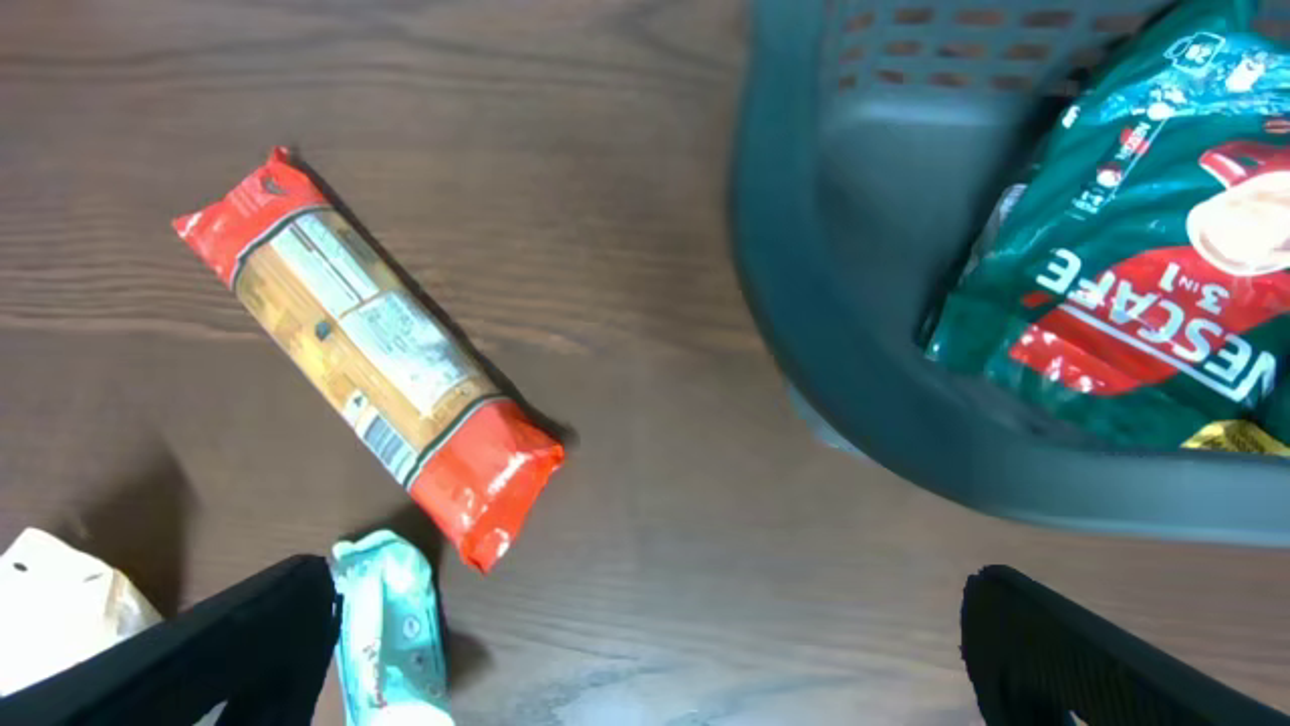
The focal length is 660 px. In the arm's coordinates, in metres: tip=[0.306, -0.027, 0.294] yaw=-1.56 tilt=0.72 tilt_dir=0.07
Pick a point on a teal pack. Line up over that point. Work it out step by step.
Teal pack: pixel (1117, 305)
Spot straight below the gripper: (667, 551)
Error right in the picture: about 0.222 m
Error up in the picture: about 0.122 m
Picture right, in the arm's axes = (cos(yaw), sin(yaw)) = (cos(-1.56), sin(-1.56)) = (0.011, -1.000)
Picture up, in the arm's axes = (-sin(yaw), cos(yaw)) = (1.000, 0.011)
Move = error right * picture right + error up * picture up = 0.222 * (0.011, -1.000) + 0.122 * (1.000, 0.011) = (0.124, -0.221) m
Target = tip + move = (0.306, -0.027) + (0.124, -0.221) = (0.430, -0.248) m
Length of the move = sqrt(0.124^2 + (-0.221)^2) = 0.253 m
Lined up already (within 0.02 m)? 0.253 >= 0.02, so no
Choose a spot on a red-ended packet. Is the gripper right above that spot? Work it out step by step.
Red-ended packet: pixel (450, 434)
Spot straight below the gripper: (667, 551)
Error right in the picture: about -0.123 m
Error up in the picture: about 0.063 m
Picture right, in the arm's axes = (cos(yaw), sin(yaw)) = (cos(-1.56), sin(-1.56)) = (0.011, -1.000)
Picture up, in the arm's axes = (-sin(yaw), cos(yaw)) = (1.000, 0.011)
Move = error right * picture right + error up * picture up = -0.123 * (0.011, -1.000) + 0.063 * (1.000, 0.011) = (0.062, 0.124) m
Target = tip + move = (0.306, -0.027) + (0.062, 0.124) = (0.368, 0.097) m
Length of the move = sqrt(0.062^2 + 0.124^2) = 0.139 m
Lined up (within 0.02 m)? 0.139 >= 0.02, so no
